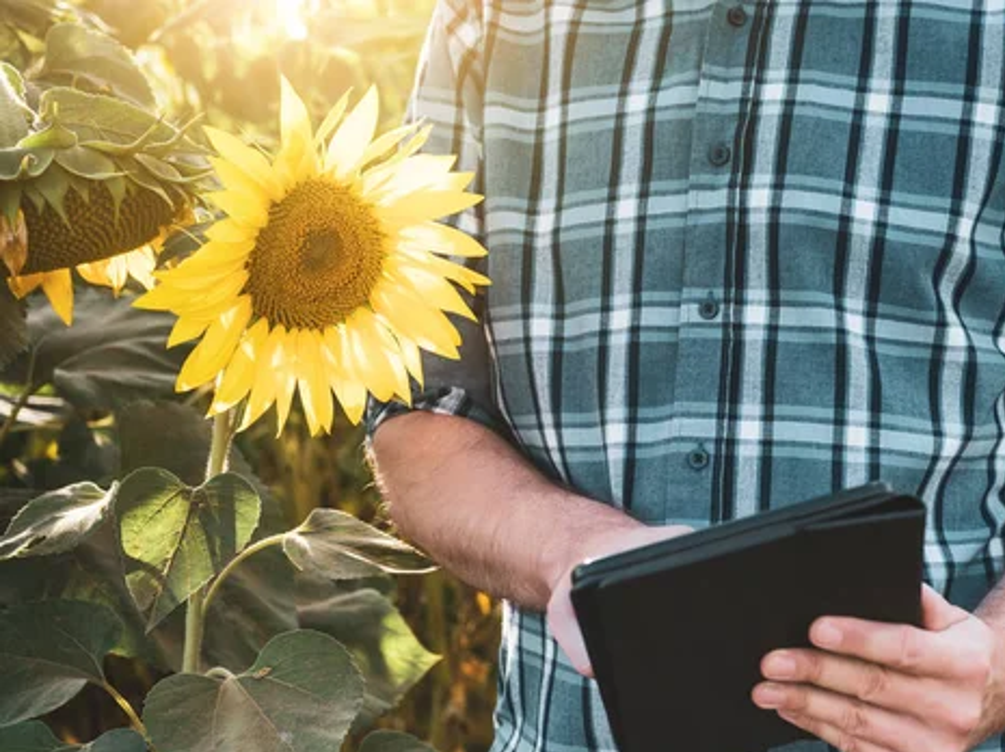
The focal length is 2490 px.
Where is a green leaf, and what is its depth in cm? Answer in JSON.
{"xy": [262, 712], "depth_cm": 141.3}
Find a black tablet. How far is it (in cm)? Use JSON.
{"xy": [733, 619], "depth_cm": 126.2}
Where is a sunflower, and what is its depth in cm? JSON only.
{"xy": [323, 266], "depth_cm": 145.6}
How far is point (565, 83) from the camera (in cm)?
155.7
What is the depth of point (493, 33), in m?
1.586
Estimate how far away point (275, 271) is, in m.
1.443
